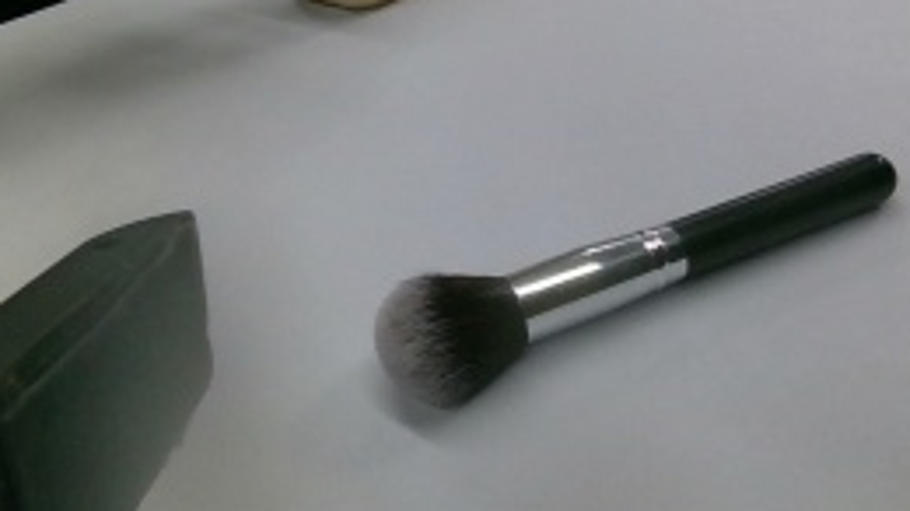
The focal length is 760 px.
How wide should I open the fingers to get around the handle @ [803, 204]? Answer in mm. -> 17
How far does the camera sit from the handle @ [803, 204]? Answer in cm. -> 22.6
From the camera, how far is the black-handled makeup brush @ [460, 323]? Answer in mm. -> 193
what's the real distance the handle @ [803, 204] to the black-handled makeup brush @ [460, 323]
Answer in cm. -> 10.9
